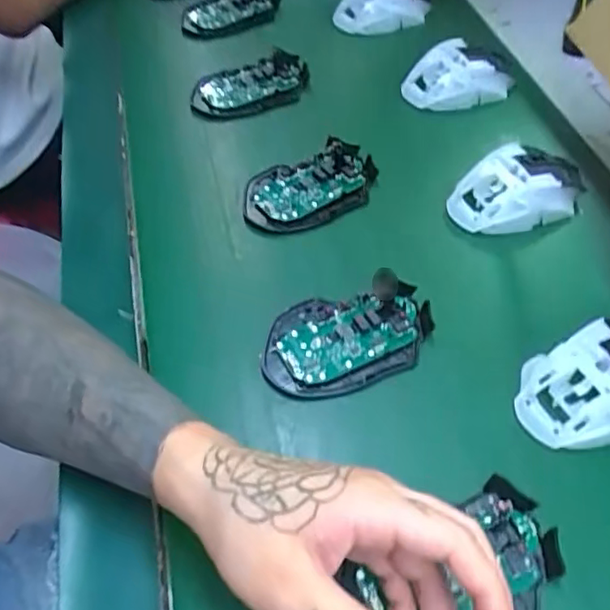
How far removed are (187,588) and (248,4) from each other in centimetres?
57.8

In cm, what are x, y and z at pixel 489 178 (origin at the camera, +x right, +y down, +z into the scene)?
(14.5, -9.9, 48.3)

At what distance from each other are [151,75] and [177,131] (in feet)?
0.29

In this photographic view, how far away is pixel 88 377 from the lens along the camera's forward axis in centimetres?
31.2

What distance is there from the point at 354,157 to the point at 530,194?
0.468 ft

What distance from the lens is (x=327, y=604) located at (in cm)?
22.8

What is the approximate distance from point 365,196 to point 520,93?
0.21 m

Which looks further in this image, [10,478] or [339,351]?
[10,478]

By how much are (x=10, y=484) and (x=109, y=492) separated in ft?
1.27

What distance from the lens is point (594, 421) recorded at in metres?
0.36

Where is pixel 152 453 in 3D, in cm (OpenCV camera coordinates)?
(-7.1, 6.9, 28.6)

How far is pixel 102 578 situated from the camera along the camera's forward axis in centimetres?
32.1

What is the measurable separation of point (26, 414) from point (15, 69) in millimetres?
604

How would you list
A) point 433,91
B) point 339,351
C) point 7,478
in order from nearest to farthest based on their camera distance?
point 339,351 → point 433,91 → point 7,478

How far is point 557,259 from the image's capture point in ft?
1.58

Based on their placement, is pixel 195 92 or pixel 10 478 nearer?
pixel 195 92

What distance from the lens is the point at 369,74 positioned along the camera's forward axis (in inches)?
25.78

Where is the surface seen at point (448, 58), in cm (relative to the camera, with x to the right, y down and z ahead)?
(13.5, -23.1, 57.5)

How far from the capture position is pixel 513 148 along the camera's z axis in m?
0.49

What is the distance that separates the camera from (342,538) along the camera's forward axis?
9.67 inches

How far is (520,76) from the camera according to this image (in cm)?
59.0

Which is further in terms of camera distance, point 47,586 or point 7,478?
point 7,478

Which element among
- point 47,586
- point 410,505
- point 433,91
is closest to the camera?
point 410,505
